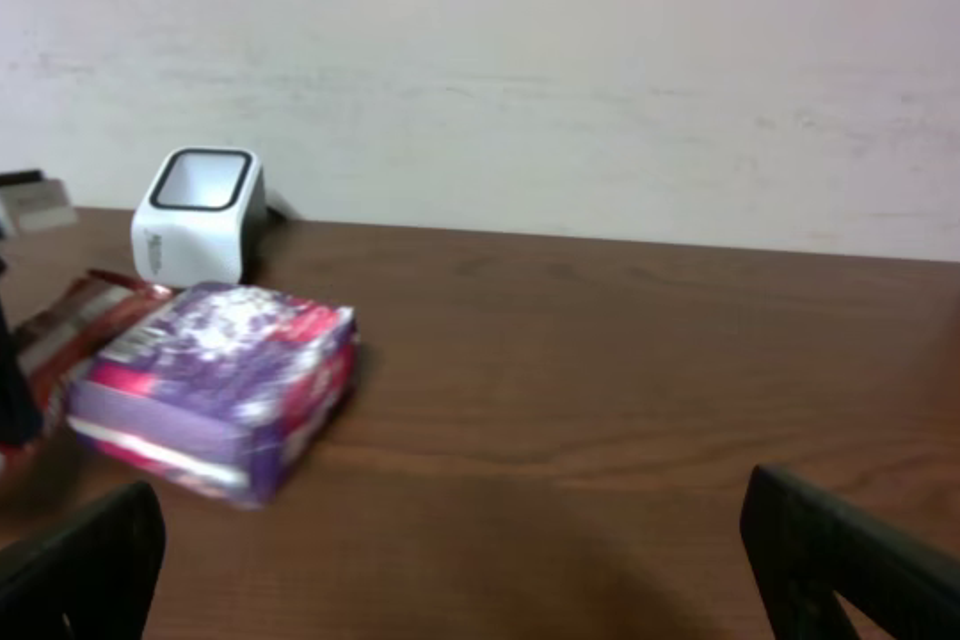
### By the rule that equal-sized things look smaller with distance, which of two equal-sized objects at these positions would seem smallest, the purple snack pack or the white barcode scanner?
(A) the white barcode scanner
(B) the purple snack pack
A

### Suppose the image is mirrored top-to-bottom; is the white barcode scanner then positioned lower in it than the purple snack pack?
(A) yes
(B) no
A

### Is the purple snack pack closer to the image's right edge than to its left edge?
(A) yes
(B) no
B

### Of the two upright gridlines in a rule-of-thirds overlay, which one, right or left, is more distant from the purple snack pack?
(A) right
(B) left
A

### If the only one of the white barcode scanner and the purple snack pack left unmoved is the one nearest the lens, is the white barcode scanner left unmoved?
(A) no
(B) yes
A

### To slide the white barcode scanner to the horizontal centre of the photo, which way should it move, right or left?
(A) right
(B) left
A

